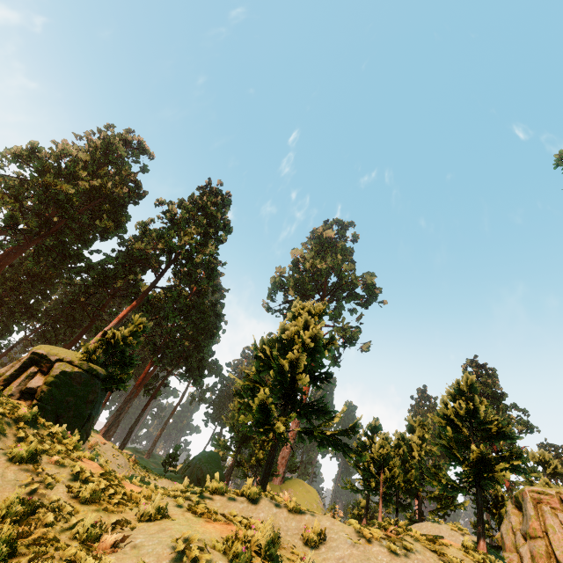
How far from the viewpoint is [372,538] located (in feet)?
23.8

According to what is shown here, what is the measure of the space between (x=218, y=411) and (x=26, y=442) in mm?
69077

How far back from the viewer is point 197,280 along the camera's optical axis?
3766 centimetres

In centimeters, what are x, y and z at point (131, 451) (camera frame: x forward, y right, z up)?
(5881, -3134, -3556)

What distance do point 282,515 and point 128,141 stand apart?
2154 inches

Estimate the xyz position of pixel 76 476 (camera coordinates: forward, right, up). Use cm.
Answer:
(691, -505, -479)

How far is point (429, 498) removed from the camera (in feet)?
74.5

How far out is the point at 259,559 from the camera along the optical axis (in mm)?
5316

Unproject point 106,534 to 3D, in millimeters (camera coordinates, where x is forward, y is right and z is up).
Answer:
(5297, -3286, -4759)

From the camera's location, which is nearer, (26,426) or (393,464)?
(26,426)

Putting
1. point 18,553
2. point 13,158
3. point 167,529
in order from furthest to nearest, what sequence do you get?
point 13,158 → point 167,529 → point 18,553

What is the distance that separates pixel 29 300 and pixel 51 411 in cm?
3673

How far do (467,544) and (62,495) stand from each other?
11283 millimetres

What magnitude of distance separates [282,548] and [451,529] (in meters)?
11.1

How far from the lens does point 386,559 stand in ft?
21.8

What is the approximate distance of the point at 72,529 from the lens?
207 inches

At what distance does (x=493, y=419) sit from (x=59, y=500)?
14.1 metres

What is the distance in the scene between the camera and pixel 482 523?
9234mm

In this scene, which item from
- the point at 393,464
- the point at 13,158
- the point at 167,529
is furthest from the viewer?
the point at 13,158

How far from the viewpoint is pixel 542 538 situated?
13797 mm

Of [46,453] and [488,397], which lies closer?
[46,453]

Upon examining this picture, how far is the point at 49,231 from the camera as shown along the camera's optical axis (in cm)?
3131

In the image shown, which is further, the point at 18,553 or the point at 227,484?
the point at 227,484
